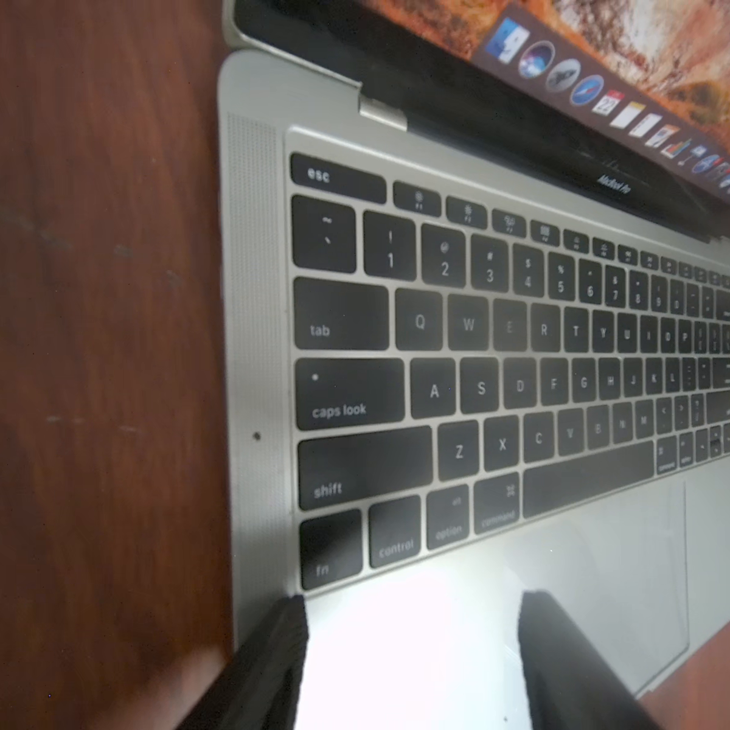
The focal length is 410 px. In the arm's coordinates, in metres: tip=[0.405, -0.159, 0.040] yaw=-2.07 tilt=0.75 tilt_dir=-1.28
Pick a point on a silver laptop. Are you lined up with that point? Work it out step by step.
Silver laptop: at (492, 208)
Spot straight below the gripper: (369, 571)
Offset right in the picture ≈ 0.046 m
Offset up in the picture ≈ 0.107 m
Picture right, in the arm's axes = (cos(yaw), sin(yaw)) = (cos(-2.07), sin(-2.07)) = (-0.479, -0.878)
Picture up, in the arm's axes = (-sin(yaw), cos(yaw)) = (0.878, -0.479)
Move = offset right × picture right + offset up × picture up = 0.046 × (-0.479, -0.878) + 0.107 × (0.878, -0.479) = (0.072, -0.092) m
Target = tip + move = (0.405, -0.159) + (0.072, -0.092) = (0.477, -0.251) m
Length of the move = √(0.072² + (-0.092)²) = 0.117 m
Lined up (within 0.02 m)? 0.117 ≥ 0.02, so no
